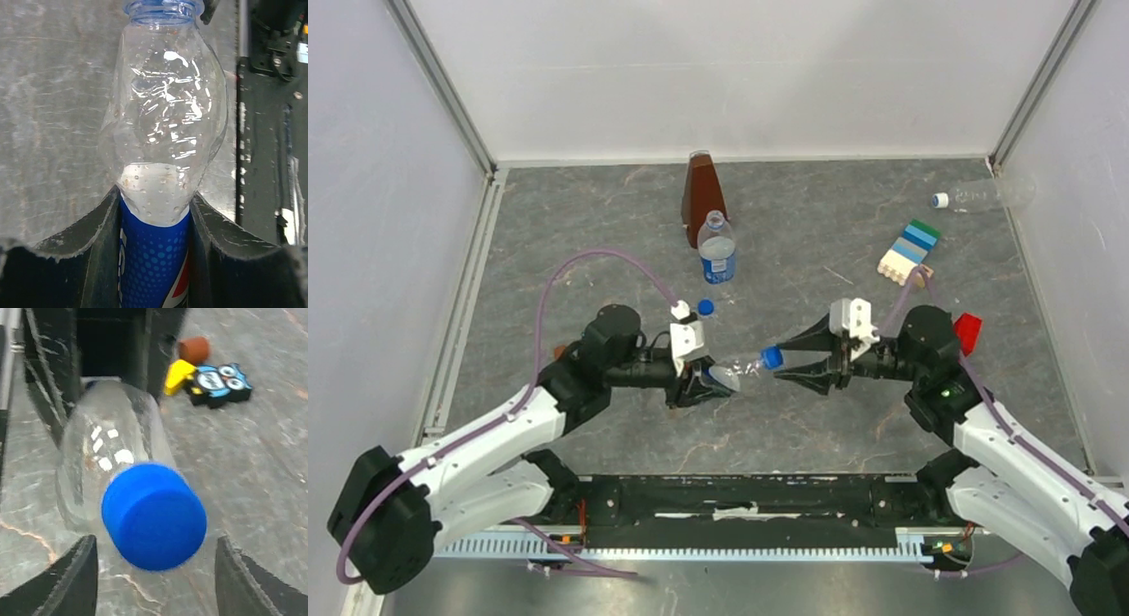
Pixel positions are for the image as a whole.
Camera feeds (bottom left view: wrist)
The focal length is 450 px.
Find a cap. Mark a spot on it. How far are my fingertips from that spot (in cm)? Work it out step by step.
Where the fingertips would meet: at (156, 543), depth ≈ 15.0 cm
Cap: at (155, 514), depth ≈ 13.3 cm
Forward = object depth - fingertip depth = 13.3 - 15.0 = -1.7 cm
Right of the fingertips ≈ 0.0 cm
Down from the fingertips ≈ -1.0 cm
Total distance = √(forward² + right² + down²) = √((-1.7)² + 0.0² + (-1.0)²) = 2.0 cm
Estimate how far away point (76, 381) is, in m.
0.207
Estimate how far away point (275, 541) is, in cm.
39.9
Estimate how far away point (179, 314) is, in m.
0.204
